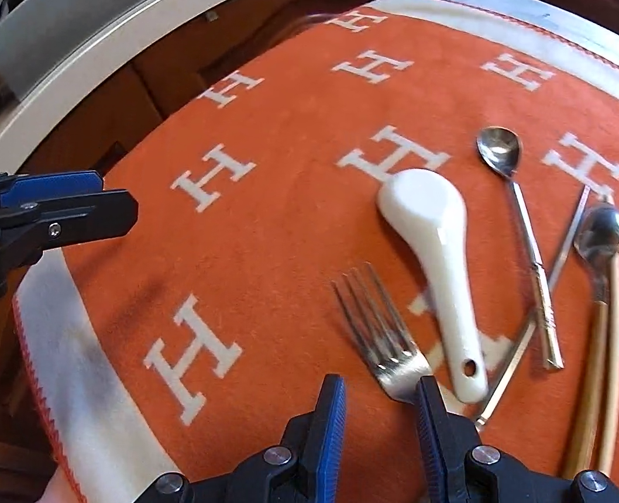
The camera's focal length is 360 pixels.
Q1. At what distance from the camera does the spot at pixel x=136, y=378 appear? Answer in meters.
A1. The camera is 0.167 m from the spot at pixel x=136, y=378.

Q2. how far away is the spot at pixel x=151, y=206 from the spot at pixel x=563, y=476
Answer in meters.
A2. Looks like 0.276 m.

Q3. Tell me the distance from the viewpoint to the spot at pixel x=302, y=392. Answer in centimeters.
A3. The camera is 14.2 cm from the spot at pixel x=302, y=392.

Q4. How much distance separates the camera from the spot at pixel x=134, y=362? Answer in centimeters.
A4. Roughly 17.2 cm from the viewpoint.

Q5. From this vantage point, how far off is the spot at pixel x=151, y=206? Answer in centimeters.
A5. The camera is 23.1 cm from the spot at pixel x=151, y=206.

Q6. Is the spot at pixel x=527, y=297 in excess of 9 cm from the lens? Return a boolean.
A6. True

